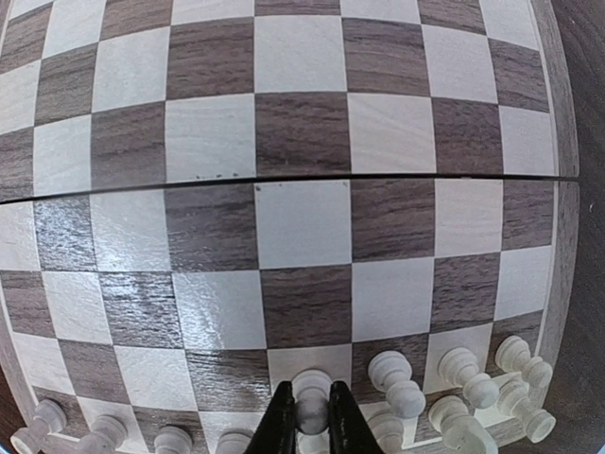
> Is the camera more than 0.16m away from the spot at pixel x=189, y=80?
nope
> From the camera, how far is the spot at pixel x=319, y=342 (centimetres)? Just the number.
10.9
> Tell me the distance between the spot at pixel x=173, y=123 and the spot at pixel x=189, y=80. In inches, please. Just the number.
0.6
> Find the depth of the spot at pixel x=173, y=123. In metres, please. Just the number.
0.097
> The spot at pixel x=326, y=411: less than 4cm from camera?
nope
